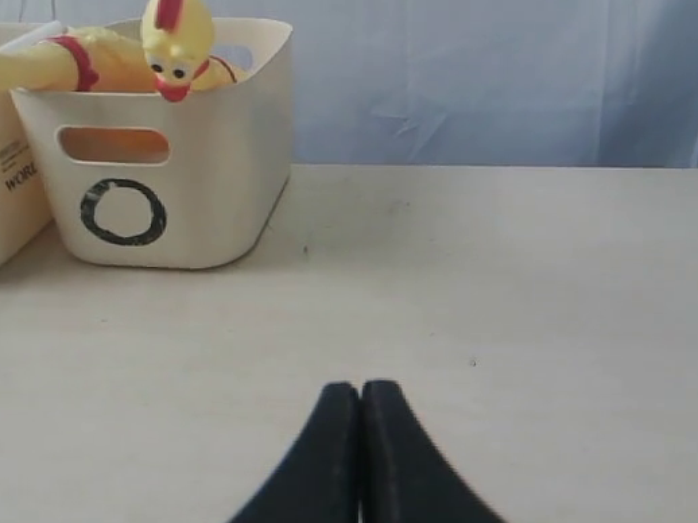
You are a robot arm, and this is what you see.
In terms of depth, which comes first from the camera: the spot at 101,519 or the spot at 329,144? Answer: The spot at 101,519 sits closer.
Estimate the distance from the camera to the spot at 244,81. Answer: It's roughly 18.1 inches from the lens.
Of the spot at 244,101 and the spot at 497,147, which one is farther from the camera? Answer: The more distant is the spot at 497,147.
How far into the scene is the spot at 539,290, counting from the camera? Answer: It's 19.4 inches away.
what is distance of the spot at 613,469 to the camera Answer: The camera is 13.8 inches from the spot at 613,469.
